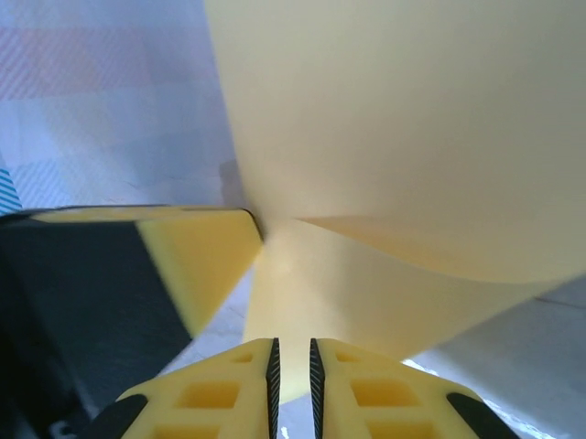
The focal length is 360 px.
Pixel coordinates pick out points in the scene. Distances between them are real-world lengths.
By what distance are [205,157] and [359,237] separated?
6.9 cm

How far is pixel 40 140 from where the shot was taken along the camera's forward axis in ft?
0.966

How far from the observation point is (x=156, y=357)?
0.096m

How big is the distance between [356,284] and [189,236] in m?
0.049

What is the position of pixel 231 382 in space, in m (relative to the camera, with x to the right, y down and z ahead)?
(-0.011, 0.031, 0.068)

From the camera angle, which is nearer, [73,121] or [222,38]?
[222,38]

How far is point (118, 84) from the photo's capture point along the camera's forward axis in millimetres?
163

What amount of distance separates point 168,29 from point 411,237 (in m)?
0.106

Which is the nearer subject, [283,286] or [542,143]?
[542,143]

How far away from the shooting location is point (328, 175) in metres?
0.097

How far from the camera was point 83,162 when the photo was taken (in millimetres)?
235

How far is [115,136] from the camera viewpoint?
18.5 centimetres

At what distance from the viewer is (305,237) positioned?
0.112 meters

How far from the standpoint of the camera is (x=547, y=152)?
6.2 cm

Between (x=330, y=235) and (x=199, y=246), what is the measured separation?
0.122 feet

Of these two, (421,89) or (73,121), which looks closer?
(421,89)

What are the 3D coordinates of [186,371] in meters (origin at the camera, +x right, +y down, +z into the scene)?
(-0.020, 0.030, 0.071)

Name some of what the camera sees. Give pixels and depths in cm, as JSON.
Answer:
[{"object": "curved sheet", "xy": [403, 137], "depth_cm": 7.9}]
